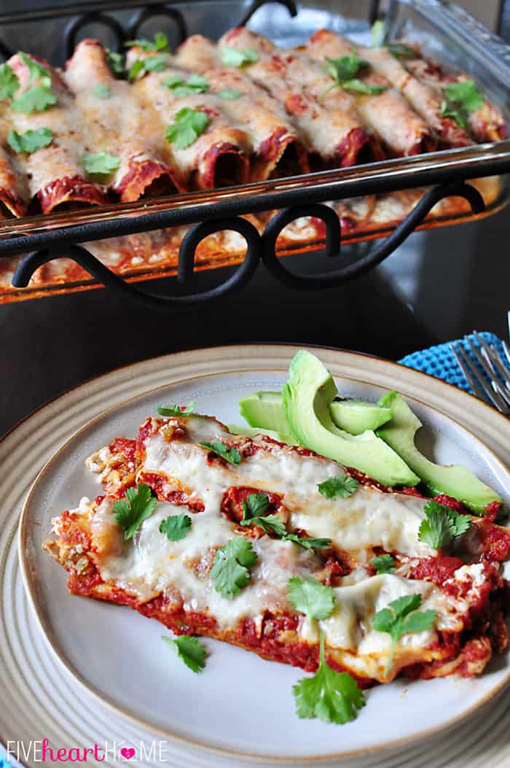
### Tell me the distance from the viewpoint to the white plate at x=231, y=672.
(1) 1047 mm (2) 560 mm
2

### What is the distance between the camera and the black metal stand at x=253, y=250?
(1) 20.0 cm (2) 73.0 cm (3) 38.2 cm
2

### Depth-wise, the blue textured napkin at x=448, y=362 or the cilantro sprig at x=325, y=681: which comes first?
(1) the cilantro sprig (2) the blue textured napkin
1

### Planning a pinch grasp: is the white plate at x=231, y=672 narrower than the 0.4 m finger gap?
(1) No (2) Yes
2

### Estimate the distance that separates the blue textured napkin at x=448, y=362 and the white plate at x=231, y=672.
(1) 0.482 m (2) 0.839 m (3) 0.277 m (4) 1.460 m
3

